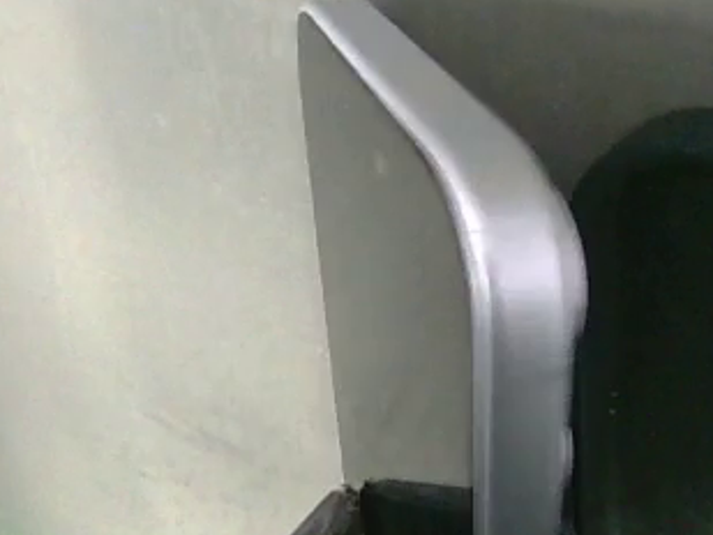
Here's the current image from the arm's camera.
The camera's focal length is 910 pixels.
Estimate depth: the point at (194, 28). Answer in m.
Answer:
0.143
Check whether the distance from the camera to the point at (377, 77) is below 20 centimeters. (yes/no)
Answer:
Yes
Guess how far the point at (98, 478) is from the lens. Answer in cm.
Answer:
23.6
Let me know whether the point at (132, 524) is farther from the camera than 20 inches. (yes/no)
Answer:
No
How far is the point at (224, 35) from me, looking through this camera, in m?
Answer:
0.140
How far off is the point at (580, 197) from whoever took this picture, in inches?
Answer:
4.4
